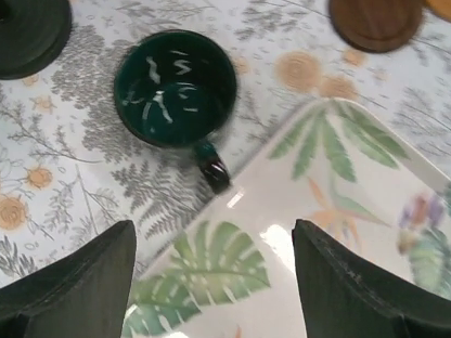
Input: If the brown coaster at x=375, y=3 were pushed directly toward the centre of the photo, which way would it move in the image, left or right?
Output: left
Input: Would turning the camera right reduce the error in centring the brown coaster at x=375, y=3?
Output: yes
